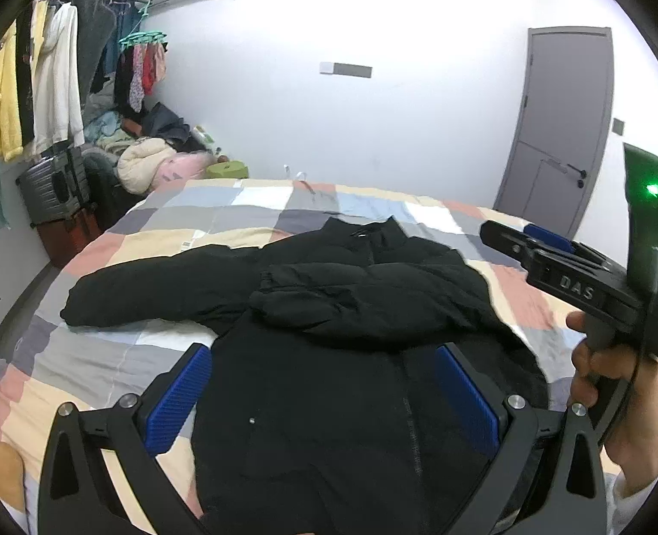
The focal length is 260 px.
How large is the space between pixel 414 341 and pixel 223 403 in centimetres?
30.8

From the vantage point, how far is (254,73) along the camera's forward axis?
4.586 ft

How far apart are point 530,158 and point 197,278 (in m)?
2.160

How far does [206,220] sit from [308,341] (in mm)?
529

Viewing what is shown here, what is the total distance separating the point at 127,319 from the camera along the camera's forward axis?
38.5 centimetres

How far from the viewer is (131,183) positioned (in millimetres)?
1292

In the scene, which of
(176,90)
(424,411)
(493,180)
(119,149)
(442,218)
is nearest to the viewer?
(424,411)

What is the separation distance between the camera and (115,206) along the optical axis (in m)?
1.282

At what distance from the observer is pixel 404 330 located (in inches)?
14.95

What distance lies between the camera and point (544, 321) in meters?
0.508

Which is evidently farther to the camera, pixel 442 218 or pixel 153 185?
pixel 153 185

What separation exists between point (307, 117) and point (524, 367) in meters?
1.821

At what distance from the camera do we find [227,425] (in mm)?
275

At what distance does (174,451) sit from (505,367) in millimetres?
551

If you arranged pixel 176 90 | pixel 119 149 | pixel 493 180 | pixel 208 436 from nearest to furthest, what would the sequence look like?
pixel 208 436, pixel 119 149, pixel 176 90, pixel 493 180

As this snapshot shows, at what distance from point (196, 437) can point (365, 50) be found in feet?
6.581

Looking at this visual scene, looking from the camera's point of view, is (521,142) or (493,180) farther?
(493,180)

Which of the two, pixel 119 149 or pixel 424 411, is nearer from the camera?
pixel 424 411

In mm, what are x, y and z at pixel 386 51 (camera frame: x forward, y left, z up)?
(1295, -396, 1448)

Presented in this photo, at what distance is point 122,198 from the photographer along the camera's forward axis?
1319 millimetres

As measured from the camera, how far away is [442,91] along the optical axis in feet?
4.711

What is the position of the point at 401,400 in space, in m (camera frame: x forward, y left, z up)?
(0.320, -0.101, -0.182)

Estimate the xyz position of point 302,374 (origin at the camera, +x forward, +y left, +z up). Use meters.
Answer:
(0.350, 0.037, -0.151)
